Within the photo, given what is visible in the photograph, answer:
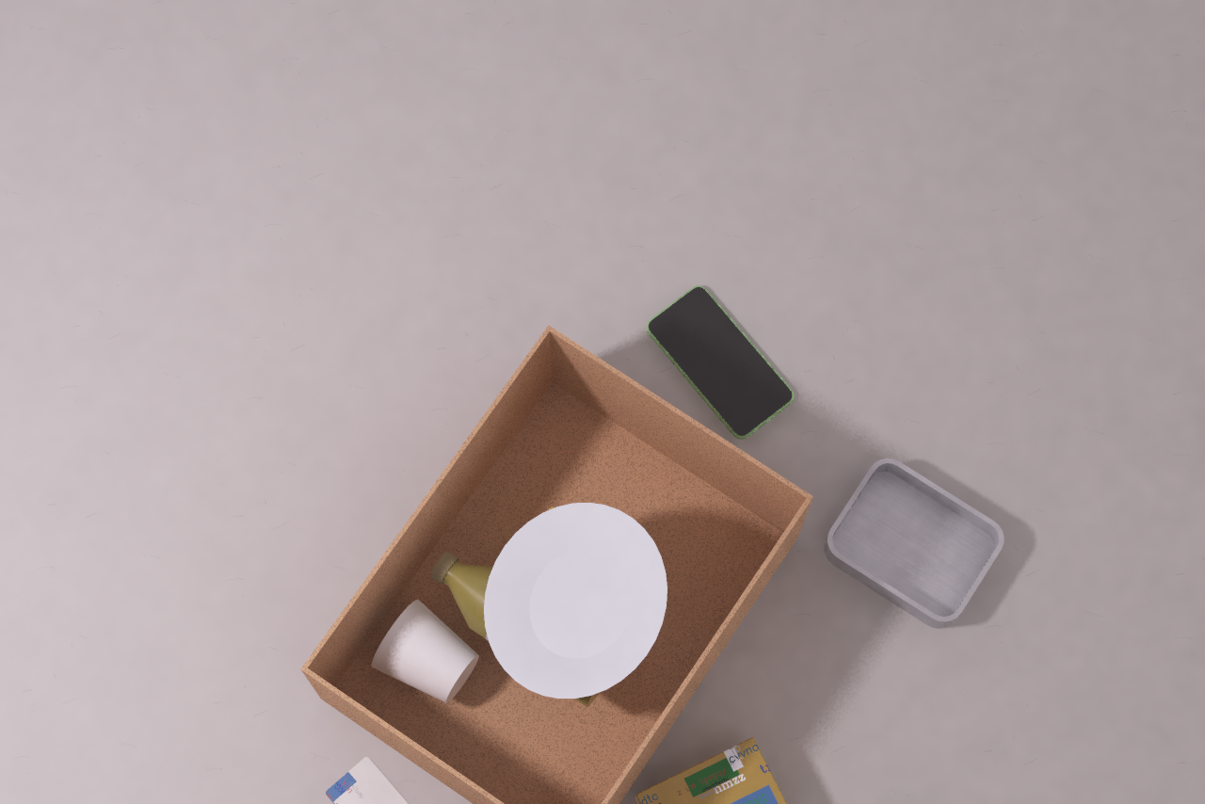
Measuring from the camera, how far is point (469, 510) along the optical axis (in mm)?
2344

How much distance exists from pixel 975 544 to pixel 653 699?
359mm

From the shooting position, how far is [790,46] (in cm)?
249.3

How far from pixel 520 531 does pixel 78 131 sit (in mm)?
671

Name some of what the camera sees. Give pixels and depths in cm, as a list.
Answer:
- phone (720, 362): 238.4 cm
- plate (575, 601): 219.2 cm

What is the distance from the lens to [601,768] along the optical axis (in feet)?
7.454

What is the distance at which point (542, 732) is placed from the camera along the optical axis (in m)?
2.282

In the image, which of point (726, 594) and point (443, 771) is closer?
point (443, 771)

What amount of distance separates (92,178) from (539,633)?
702mm

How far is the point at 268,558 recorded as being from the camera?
233.2 cm

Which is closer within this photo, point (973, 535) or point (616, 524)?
point (616, 524)

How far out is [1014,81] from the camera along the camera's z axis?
2.483m

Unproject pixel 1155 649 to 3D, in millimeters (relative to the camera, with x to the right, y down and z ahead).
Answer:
(548, 245, 2311)

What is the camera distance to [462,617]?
7.591 ft

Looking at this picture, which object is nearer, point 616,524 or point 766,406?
point 616,524

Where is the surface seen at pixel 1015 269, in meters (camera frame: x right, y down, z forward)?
(0.429, -0.137, 2.423)

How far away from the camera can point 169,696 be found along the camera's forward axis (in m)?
2.293

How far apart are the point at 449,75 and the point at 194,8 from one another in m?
0.286
